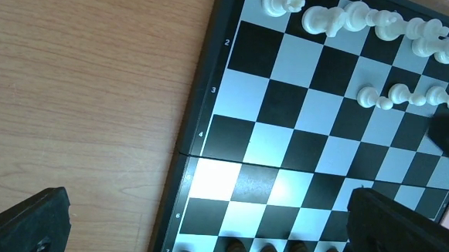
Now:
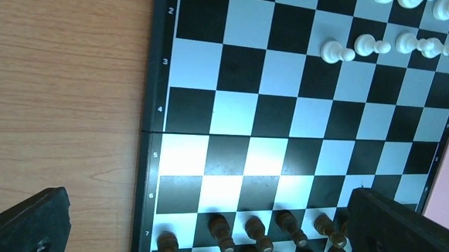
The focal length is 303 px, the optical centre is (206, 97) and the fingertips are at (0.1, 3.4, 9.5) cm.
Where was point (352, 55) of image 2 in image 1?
[391, 104]
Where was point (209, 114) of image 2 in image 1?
[246, 143]
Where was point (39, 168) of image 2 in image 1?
[71, 177]
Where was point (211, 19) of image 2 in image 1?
[263, 54]
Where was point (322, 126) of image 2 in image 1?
[346, 165]
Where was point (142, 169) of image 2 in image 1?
[174, 190]
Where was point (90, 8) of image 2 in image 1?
[147, 28]
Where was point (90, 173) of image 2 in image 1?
[120, 186]
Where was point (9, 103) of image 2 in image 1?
[54, 111]
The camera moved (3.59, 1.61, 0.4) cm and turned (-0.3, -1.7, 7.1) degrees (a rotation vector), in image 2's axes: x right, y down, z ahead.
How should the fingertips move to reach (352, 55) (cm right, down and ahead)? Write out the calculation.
In image 1: (391, 104)
Lens distortion: small
Corrected for the turn = (391, 104) rotated by (0.3, 1.7, -7.1) degrees = (403, 79)
Disparity in x = 403 − 352 = 51 px
Pixels from centre = 403 − 206 = 197 px
Depth = (focal length × move right − pixels from centre × move ahead) / disparity = (303 × 3.59 − 197 × 0.4) / 51 = (1087.77 − 78.8) / 51 = 1008.97 / 51 = 19.8 cm
Right of the camera = (x − centre x) × depth / focal length = (352 − 206) × 19.8 / 303 = 9.5 cm
Down from the camera = (y − centre y) × depth / focal length = (55 − 97) × 19.8 / 303 = -2.7 cm
Offset = (right, down, depth) − fingertips = (9.5, -2.7, 19.8) − (0.1, 3.4, 9.5) = (9.4, -6.1, 10.3) cm
Would closing now pinch that exact spot? no
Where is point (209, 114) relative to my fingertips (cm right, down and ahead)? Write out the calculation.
In image 1: (246, 143)
Lens distortion: small
Corrected for the turn = (246, 143) rotated by (0.3, 1.7, -7.1) degrees = (260, 136)
Disparity in x = 260 − 209 = 51 px
Pixels from centre = 260 − 206 = 54 px
Depth = (focal length × move right − pixels from centre × move ahead) / disparity = (303 × 3.59 − 54 × 0.4) / 51 = (1087.77 − 21.6) / 51 = 1066.17 / 51 = 20.9 cm
Right of the camera = (x − centre x) × depth / focal length = (209 − 206) × 20.9 / 303 = 0.2 cm
Down from the camera = (y − centre y) × depth / focal length = (114 − 97) × 20.9 / 303 = 1.2 cm
Offset = (right, down, depth) − fingertips = (0.2, 1.2, 20.9) − (0.1, 3.4, 9.5) = (0.1, -2.2, 11.4) cm
Would closing now pinch that exact spot? no
